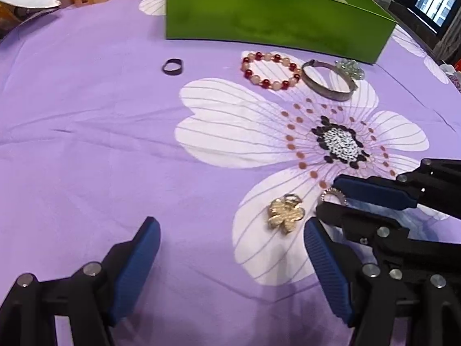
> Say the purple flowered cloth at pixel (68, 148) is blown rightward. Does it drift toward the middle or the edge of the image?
The middle.
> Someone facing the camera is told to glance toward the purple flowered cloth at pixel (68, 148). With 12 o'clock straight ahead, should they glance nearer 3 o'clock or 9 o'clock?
3 o'clock.
